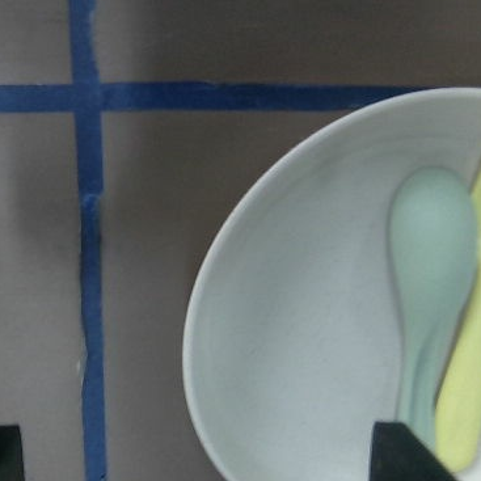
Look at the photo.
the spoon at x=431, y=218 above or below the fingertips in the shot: above
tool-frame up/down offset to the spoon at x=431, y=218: 5 cm up
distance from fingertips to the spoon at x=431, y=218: 16 cm
